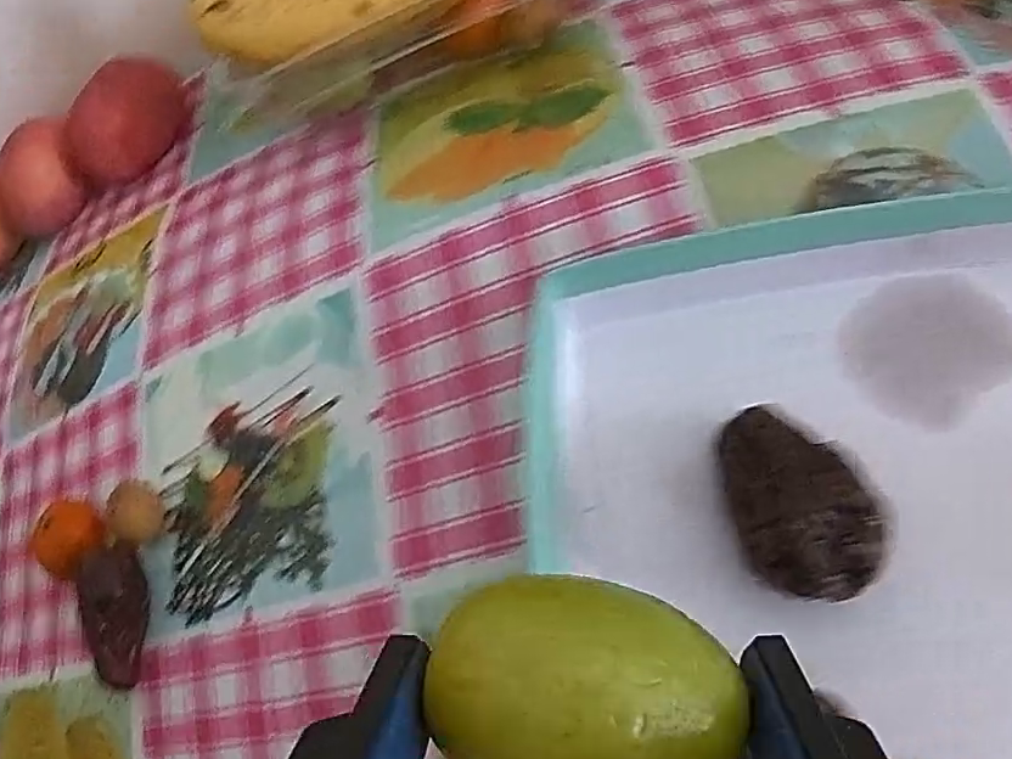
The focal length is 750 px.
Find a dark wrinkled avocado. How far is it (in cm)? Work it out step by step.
Location: (809, 524)
Opposite edges: (741, 546), (851, 464)
Size in pixels = √((851 - 741)² + (546 - 464)²) = 137 px
Physical size ≈ 3.3 cm
Distance from the camera = focal length · physical size / size in pixels = 750 · 3.3 / 137 = 18.1 cm
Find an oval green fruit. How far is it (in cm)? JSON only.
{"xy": [579, 700], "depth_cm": 9.9}
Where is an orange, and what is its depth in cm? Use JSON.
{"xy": [72, 529], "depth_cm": 25.5}
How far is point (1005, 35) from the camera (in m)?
0.231
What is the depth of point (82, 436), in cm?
30.1
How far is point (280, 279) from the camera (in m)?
0.288
